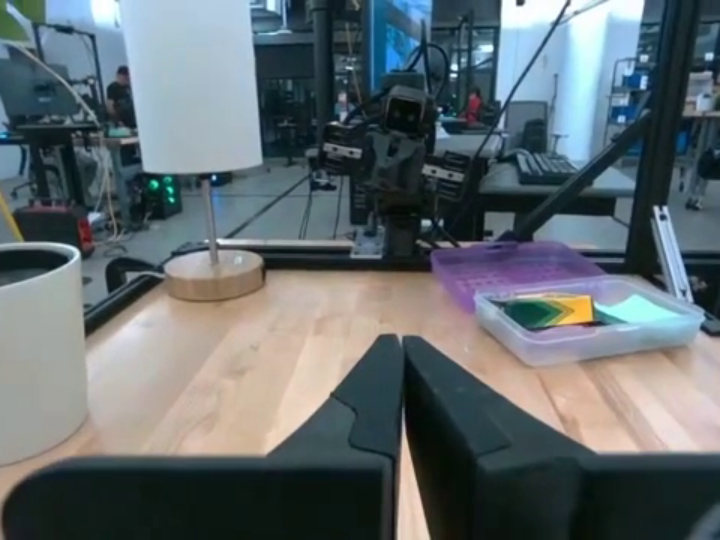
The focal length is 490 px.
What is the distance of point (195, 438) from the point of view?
1.243ft

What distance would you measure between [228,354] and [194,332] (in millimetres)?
78

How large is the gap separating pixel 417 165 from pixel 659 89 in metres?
0.38

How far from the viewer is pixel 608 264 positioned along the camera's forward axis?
0.76 m

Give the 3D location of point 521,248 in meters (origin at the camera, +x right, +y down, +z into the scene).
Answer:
(0.243, -0.033, 0.733)

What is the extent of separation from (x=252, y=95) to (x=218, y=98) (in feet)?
0.18

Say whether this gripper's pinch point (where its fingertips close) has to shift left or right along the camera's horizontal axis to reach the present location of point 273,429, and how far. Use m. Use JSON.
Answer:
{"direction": "left", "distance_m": 0.079}

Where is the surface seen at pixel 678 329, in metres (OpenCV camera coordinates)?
(0.334, 0.062, 0.505)

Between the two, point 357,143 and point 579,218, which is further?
point 579,218

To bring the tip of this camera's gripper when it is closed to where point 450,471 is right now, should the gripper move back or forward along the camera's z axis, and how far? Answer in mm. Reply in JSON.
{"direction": "back", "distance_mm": 41}

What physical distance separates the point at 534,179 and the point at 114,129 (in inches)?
177.42

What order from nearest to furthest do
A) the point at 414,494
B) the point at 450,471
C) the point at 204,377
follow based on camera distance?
the point at 450,471 < the point at 414,494 < the point at 204,377

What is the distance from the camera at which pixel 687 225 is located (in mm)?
4184

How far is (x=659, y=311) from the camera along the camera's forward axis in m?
0.55

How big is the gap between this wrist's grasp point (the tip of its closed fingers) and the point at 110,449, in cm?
34.7

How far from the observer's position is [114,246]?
3.95 metres

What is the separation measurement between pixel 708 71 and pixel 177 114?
5980 mm

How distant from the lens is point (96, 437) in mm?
381

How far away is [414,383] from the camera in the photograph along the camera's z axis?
0.284 ft

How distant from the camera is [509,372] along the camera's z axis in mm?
464

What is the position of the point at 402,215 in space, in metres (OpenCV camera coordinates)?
(0.066, -0.085, 0.758)

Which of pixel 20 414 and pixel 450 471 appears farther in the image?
pixel 20 414

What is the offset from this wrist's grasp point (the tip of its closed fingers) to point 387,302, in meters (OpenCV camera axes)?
(0.027, 0.022, 0.531)

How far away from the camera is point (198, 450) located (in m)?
0.36

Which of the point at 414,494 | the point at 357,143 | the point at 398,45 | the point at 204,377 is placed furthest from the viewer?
the point at 398,45

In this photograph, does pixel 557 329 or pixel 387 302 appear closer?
pixel 557 329

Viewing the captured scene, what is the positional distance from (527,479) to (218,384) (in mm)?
443
